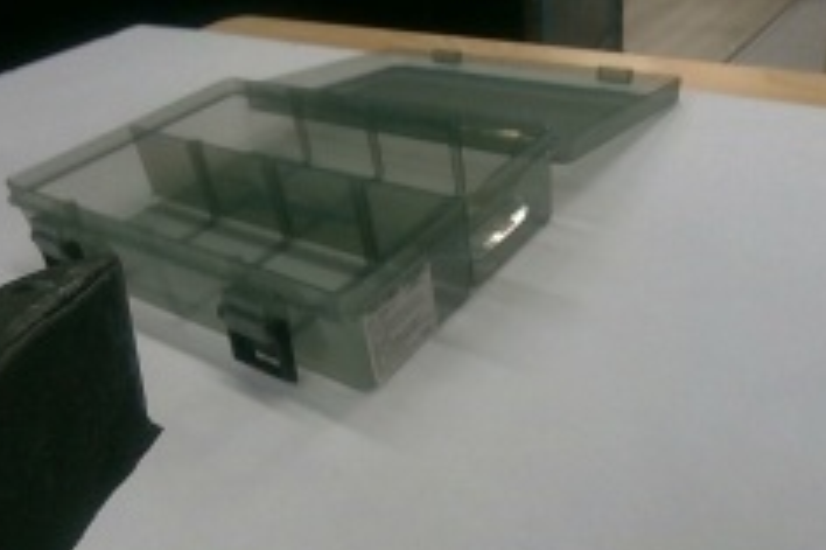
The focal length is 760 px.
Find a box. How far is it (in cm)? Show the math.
Pixel: (267, 225)
Opposite edges: (11, 201), (539, 229)
Size in pixels = √((539 − 11)² + (229 − 201)²) = 529 px
Real size ≈ 22.2 cm
Depth = focal length × real size ÷ size in pixels = 760 × 22.2 ÷ 529 = 31.9 cm
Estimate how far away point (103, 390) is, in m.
0.08
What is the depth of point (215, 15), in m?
0.86
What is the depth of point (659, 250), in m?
0.30
